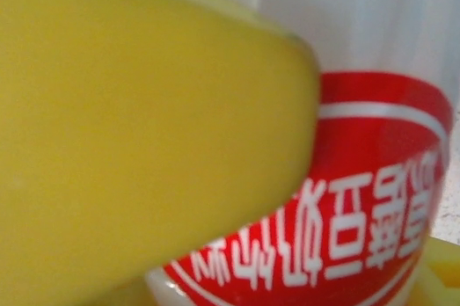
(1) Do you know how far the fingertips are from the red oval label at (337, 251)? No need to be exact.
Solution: about 5 cm
